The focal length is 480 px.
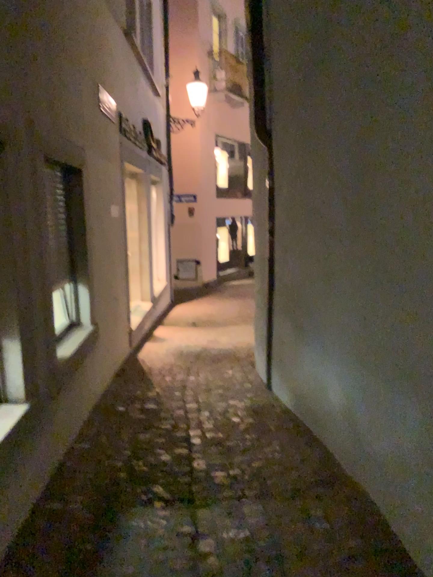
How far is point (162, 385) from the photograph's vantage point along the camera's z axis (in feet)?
14.8

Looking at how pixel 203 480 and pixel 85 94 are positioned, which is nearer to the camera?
pixel 203 480

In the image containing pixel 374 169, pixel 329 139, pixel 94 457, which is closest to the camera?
pixel 374 169

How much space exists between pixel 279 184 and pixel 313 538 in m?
2.38

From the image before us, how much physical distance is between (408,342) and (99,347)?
2.47 metres

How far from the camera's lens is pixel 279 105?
335 centimetres

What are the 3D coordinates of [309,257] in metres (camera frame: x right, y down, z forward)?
(0.61, -0.17, 3.16)

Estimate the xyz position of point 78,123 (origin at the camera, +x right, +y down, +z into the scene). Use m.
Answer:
(-0.93, -1.08, 3.28)

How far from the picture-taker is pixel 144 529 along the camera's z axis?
220 cm

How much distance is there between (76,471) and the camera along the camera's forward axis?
2725mm

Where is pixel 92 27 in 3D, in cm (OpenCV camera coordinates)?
(-97, -202, 381)

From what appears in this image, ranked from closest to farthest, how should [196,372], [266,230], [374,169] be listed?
[374,169]
[266,230]
[196,372]

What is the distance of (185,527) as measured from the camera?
87.4 inches

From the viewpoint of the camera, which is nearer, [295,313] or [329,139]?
[329,139]

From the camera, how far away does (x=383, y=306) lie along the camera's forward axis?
216cm

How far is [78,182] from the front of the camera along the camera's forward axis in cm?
344

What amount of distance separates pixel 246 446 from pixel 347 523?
99 cm

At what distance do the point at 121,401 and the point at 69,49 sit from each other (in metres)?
2.62

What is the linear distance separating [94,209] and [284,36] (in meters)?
1.83

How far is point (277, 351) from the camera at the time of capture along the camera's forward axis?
13.2ft

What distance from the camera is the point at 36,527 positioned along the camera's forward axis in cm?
216

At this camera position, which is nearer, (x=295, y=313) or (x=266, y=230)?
(x=295, y=313)

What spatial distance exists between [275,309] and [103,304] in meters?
1.40
